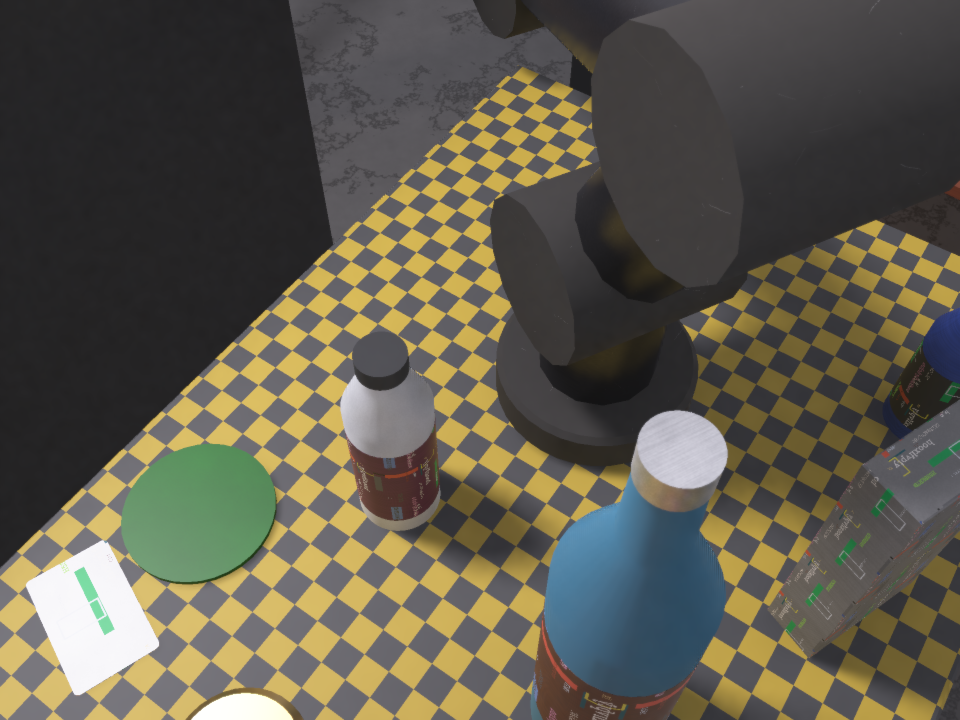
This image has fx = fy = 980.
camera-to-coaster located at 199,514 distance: 639 millimetres
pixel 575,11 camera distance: 580 millimetres
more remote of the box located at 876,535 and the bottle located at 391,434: The bottle
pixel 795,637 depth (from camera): 590 millimetres
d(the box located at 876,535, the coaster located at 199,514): 411 millimetres
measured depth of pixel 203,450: 667 millimetres
